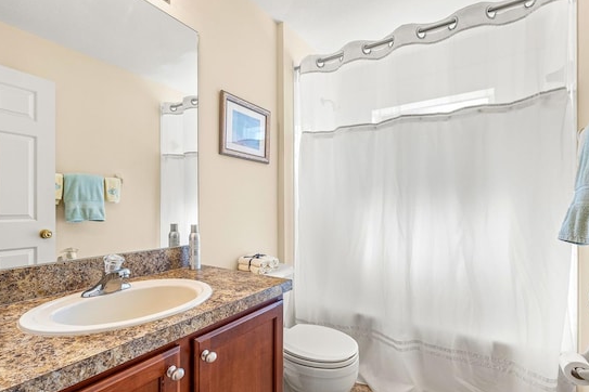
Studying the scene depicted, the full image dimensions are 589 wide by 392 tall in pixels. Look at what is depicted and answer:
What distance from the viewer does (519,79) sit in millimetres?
1583

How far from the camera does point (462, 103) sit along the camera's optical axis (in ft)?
5.64

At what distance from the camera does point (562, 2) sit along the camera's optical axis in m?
1.50

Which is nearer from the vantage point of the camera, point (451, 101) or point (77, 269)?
point (77, 269)

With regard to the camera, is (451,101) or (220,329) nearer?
(220,329)

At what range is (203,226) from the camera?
5.26ft

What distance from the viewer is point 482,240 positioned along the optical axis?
1.64 m

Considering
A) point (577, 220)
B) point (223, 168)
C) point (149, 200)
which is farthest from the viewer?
point (223, 168)

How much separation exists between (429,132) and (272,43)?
123 cm

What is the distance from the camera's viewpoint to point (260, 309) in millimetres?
1063

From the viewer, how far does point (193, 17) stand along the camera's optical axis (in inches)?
62.5

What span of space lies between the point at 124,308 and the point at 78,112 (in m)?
0.72

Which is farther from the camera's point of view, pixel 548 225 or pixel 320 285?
pixel 320 285

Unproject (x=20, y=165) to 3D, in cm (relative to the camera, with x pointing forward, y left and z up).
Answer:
(95, 86, 10)

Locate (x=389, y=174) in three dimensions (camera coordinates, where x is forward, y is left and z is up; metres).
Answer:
(1.90, -0.59, 0.13)

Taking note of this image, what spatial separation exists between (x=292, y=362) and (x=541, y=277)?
1.29 meters

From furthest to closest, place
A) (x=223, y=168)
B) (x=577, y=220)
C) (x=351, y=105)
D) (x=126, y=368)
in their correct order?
(x=351, y=105)
(x=223, y=168)
(x=577, y=220)
(x=126, y=368)

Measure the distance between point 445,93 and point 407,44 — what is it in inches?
15.0

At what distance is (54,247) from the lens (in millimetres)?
1022

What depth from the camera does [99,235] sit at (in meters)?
1.15

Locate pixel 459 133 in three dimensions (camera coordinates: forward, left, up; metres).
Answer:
(1.71, -0.91, 0.34)

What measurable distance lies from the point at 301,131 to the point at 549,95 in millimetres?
1398

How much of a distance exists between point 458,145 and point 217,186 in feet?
4.43
